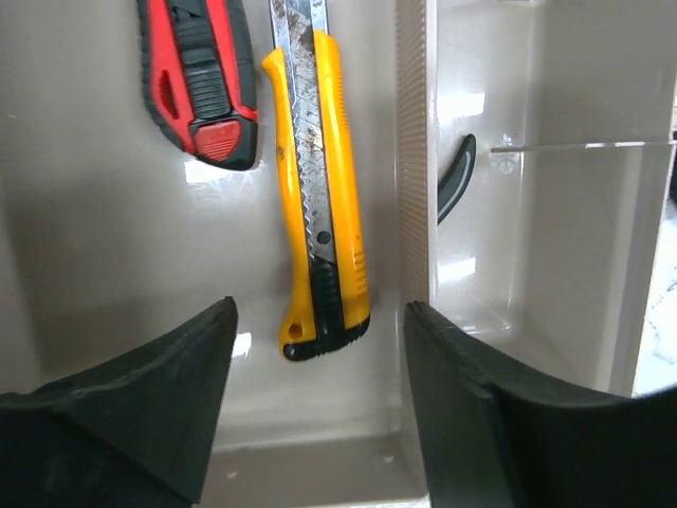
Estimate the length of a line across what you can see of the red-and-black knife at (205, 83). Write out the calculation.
Physical size ≈ 3.9 cm
Endpoints: (143, 87), (254, 80)
Size in pixels = √((254 - 143)² + (87 - 80)²) = 111 px
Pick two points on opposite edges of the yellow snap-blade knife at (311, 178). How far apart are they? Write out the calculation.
Physical size ≈ 2.9 cm
Endpoints: (279, 180), (355, 176)
Size in pixels = √((355 - 279)² + (180 - 176)²) = 76 px
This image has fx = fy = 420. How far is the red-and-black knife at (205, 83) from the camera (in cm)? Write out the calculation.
Depth = focal length · physical size / size in pixels = 420 · 3.9 / 111 = 14.8 cm
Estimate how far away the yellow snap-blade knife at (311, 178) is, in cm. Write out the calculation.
Depth = focal length · physical size / size in pixels = 420 · 2.9 / 76 = 16.0 cm
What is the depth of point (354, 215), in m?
0.163
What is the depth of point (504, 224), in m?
0.313
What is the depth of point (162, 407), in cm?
8.6
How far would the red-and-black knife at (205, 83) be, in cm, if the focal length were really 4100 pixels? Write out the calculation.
Depth = focal length · physical size / size in pixels = 4100 · 3.9 / 111 = 144.1 cm
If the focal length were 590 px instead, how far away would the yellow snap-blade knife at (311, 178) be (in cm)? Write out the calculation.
Depth = focal length · physical size / size in pixels = 590 · 2.9 / 76 = 22.5 cm
